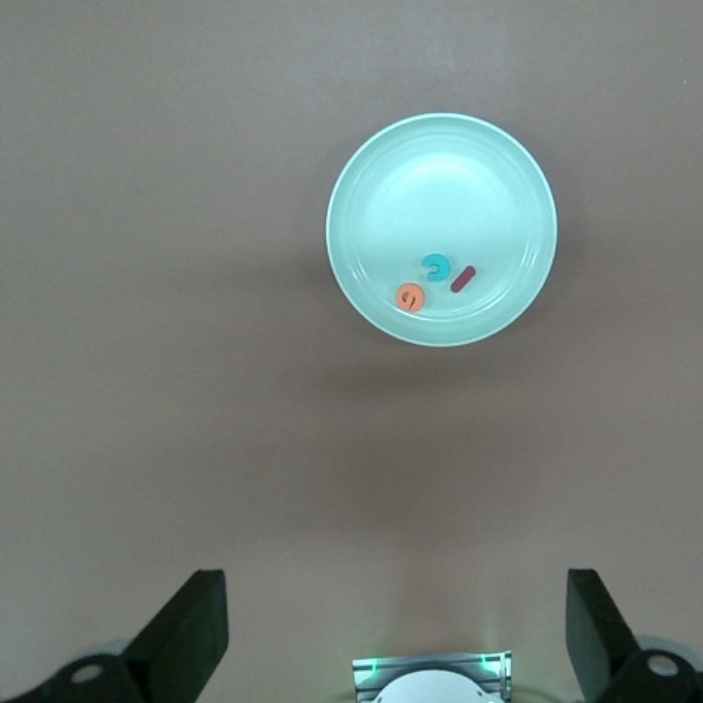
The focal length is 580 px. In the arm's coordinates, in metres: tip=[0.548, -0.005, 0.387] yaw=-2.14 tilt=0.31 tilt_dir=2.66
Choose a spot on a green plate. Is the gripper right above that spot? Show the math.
Green plate: at (441, 186)
Spot straight below the gripper: (410, 268)
Error right in the image ~ 0.030 m
Error up in the image ~ 0.069 m
Image right, in the arm's axes = (cos(yaw), sin(yaw)) = (cos(-2.14), sin(-2.14)) = (-0.539, -0.842)
Image up, in the arm's axes = (-sin(yaw), cos(yaw)) = (0.842, -0.539)
Move = error right * image right + error up * image up = 0.030 * (-0.539, -0.842) + 0.069 * (0.842, -0.539) = (0.042, -0.062) m
New position = tip + move = (0.548, -0.005) + (0.042, -0.062) = (0.590, -0.067) m
Distance to move = sqrt(0.042**2 + (-0.062)**2) = 0.075 m
Lined up (within 0.02 m)? 0.075 >= 0.02, so no
